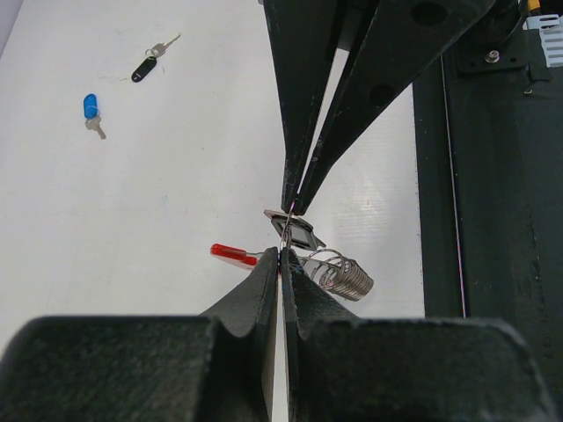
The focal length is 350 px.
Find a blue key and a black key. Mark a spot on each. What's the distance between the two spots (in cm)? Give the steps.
Blue key: pixel (91, 101), depth ≈ 51.6 cm
Black key: pixel (149, 63), depth ≈ 51.3 cm
Gap across the image ≈ 10.6 cm
Depth gap = 51.6 - 51.3 = 0.3 cm
Total distance = √(gap across the image² + depth gap²) = √(10.6² + 0.3²) = 10.6 cm
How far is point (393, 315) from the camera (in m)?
0.328
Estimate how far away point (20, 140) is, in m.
0.536
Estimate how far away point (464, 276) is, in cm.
32.3
